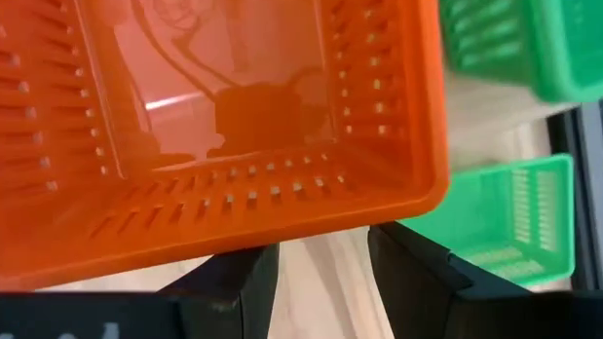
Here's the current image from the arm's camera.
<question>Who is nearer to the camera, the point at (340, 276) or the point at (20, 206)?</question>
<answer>The point at (20, 206)</answer>
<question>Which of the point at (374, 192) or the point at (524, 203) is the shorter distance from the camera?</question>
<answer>The point at (374, 192)</answer>
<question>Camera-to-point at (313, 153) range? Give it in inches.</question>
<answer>5 inches</answer>
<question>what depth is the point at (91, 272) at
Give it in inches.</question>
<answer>3 inches</answer>
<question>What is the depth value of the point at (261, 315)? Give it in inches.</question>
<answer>3 inches</answer>
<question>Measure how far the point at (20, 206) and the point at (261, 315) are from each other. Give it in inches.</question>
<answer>3 inches</answer>
